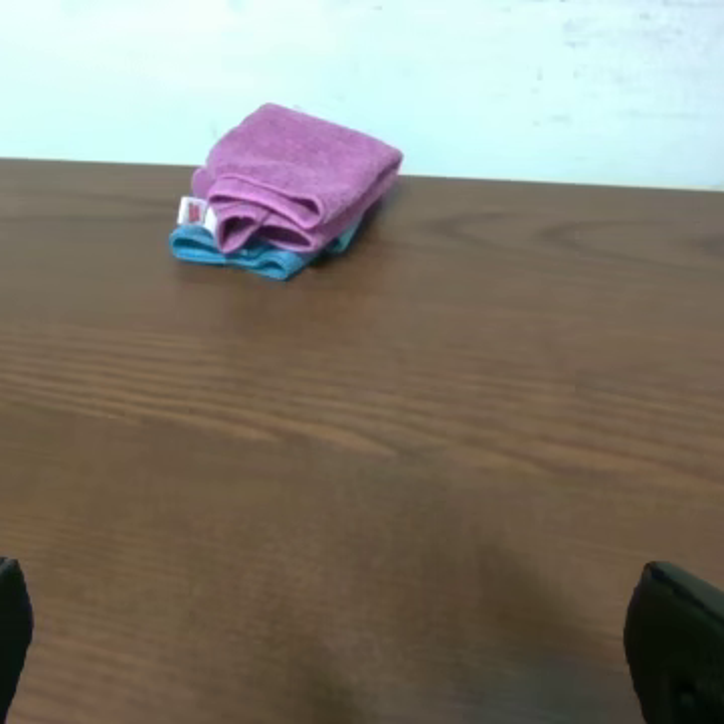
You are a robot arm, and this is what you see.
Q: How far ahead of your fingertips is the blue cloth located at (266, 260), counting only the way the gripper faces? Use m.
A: Approx. 0.376 m.
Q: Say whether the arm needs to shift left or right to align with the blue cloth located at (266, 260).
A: Left.
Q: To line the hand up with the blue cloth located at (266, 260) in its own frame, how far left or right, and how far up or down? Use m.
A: 0.040 m to the left and 0.066 m down.
